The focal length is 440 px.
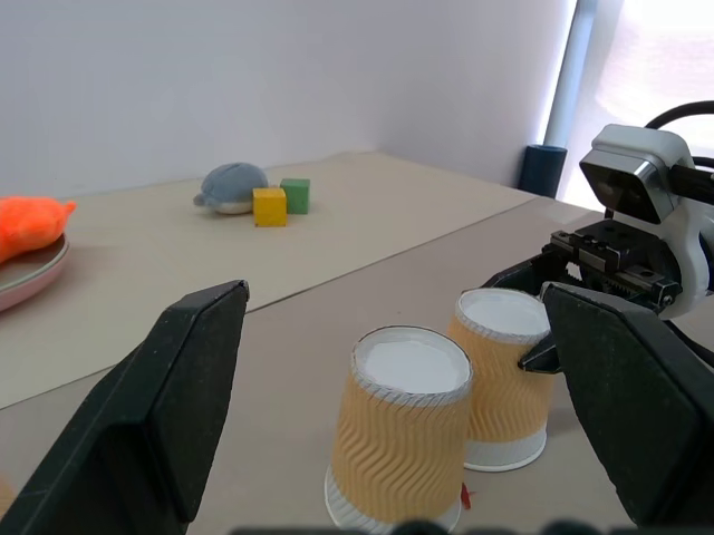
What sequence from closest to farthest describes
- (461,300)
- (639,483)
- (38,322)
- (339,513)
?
(639,483) → (339,513) → (461,300) → (38,322)

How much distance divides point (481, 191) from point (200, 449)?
76.7cm

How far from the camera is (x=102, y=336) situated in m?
0.32

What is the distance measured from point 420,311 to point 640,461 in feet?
1.05

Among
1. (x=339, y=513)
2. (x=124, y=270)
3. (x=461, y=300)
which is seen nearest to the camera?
(x=339, y=513)

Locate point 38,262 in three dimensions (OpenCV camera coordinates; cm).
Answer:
(-28.4, -0.6, 39.1)

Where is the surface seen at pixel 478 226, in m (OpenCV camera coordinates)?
(0.168, -0.059, 0.603)

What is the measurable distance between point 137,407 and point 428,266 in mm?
431

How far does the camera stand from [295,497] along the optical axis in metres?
0.22

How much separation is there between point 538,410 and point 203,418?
0.21 m

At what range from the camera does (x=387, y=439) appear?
0.573ft

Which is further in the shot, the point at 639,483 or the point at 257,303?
the point at 257,303

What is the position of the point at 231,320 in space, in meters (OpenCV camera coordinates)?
(-0.026, 0.011, 0.091)

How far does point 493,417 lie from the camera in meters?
0.23

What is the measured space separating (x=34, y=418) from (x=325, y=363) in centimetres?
17.7

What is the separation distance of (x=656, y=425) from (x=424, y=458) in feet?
0.43

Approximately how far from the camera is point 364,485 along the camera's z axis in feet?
0.60

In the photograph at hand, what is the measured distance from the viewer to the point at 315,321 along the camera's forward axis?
364 millimetres

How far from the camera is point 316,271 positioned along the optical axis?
1.463 ft

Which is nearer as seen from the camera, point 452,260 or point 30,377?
point 30,377

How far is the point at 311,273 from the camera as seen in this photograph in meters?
0.44

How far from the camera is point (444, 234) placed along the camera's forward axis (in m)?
0.56

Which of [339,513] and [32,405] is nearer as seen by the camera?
[339,513]
